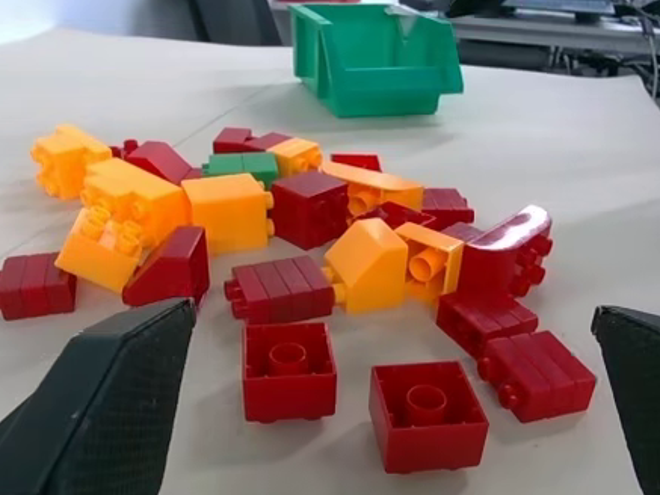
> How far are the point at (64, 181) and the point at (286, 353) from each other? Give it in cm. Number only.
21.6
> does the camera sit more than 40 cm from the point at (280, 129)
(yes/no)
yes
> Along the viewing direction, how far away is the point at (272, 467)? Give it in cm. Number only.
19.4
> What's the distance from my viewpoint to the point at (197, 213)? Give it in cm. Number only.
29.6
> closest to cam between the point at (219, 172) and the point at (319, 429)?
point at (319, 429)
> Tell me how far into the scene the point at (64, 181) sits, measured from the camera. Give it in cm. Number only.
35.8
